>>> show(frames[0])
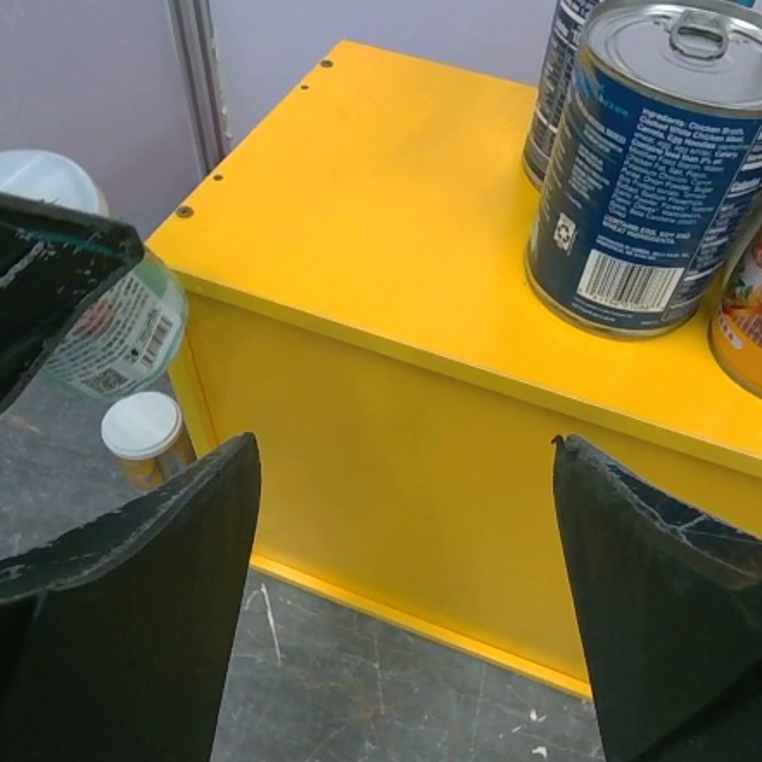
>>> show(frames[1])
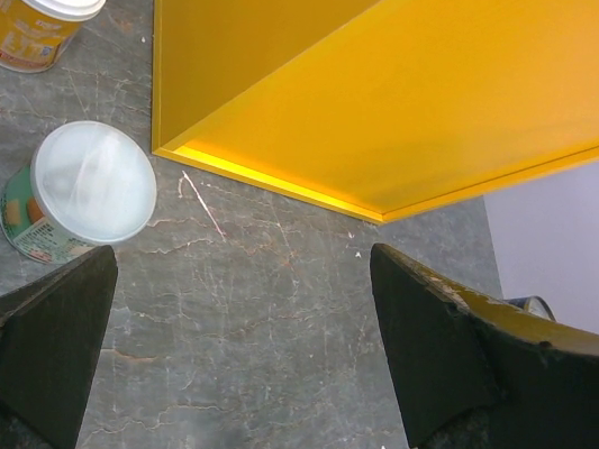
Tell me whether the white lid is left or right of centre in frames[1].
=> Left
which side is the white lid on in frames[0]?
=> Left
